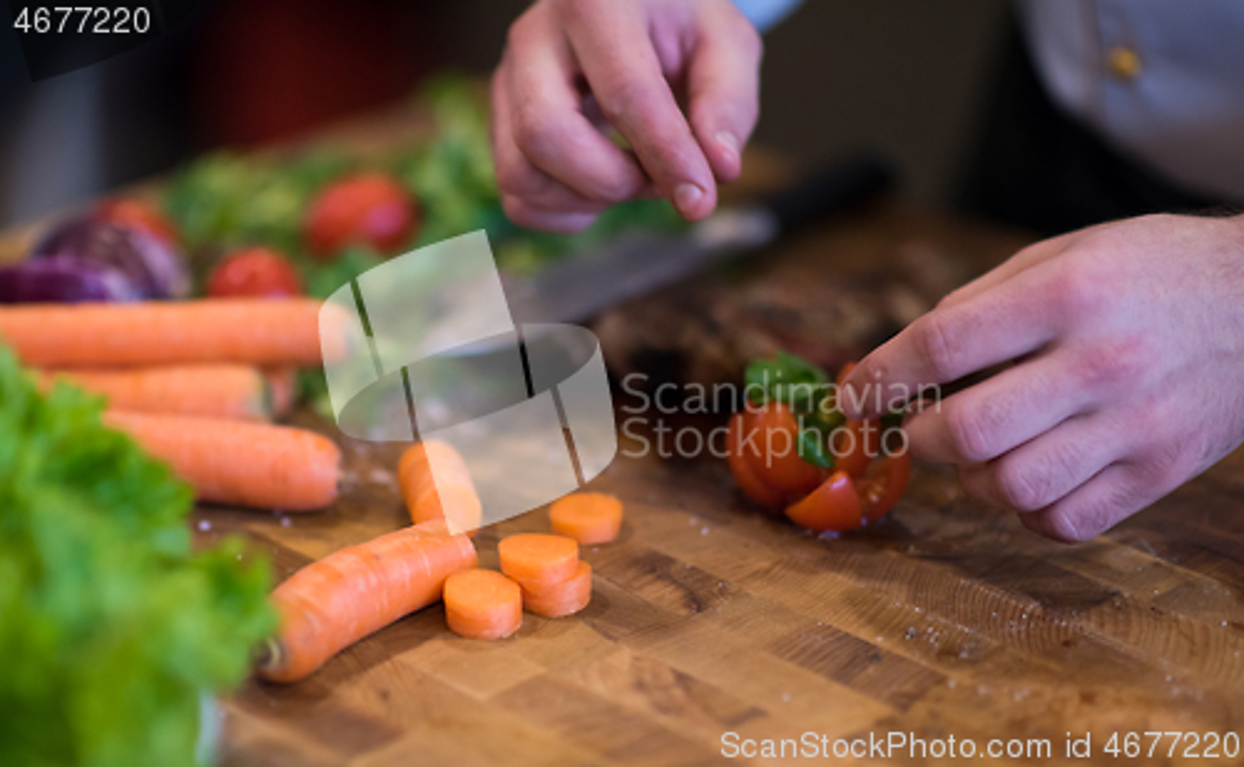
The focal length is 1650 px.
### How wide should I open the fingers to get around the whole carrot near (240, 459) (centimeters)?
3.0

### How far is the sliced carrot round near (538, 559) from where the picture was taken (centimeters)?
57.7

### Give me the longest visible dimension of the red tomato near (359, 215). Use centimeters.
5.9

